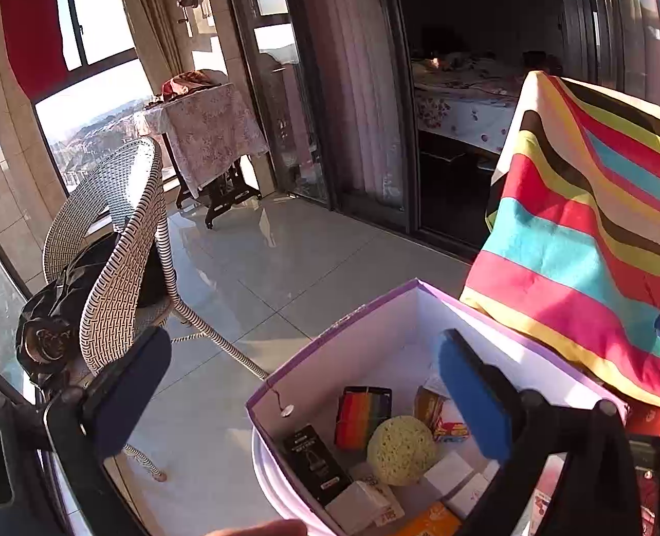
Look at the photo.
[request] If I'm looking through this camera, how far away is point (236, 8)?
1. 4 feet
2. 2 feet
[reply] 1
[request] Between point (314, 251) and point (236, 8), how far is it?
1. 2 feet
2. 4 feet
[reply] 2
[request] i need the depth for point (204, 348)
1. 6 feet
2. 3 feet
3. 2 feet
4. 10 feet
[reply] 2
[request] depth of point (431, 193)
1. 23 feet
2. 11 feet
3. 5 feet
[reply] 3
[request] Measure the straight-line distance from point (254, 280) to point (431, 193).
1. 1 foot
2. 5 feet
3. 2 feet
4. 3 feet
[reply] 4
[request] Point (204, 3) is less than 8 feet from camera, true?
1. Yes
2. No
[reply] 1
